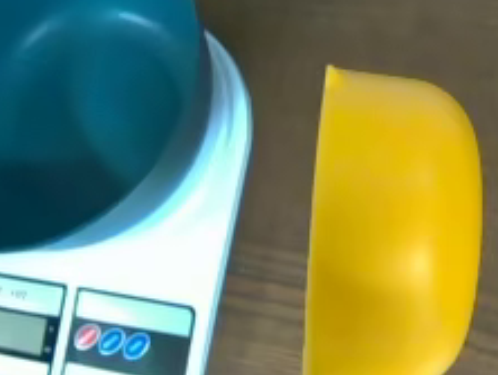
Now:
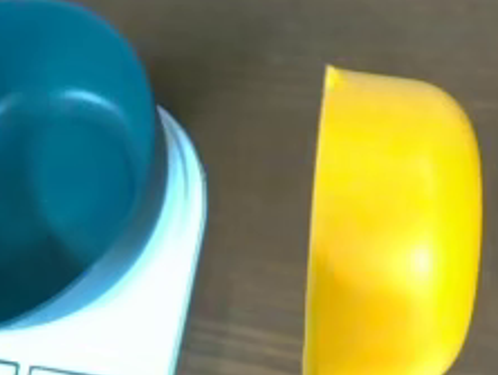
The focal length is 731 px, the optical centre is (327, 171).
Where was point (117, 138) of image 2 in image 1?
[162, 61]
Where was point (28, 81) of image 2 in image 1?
[69, 1]
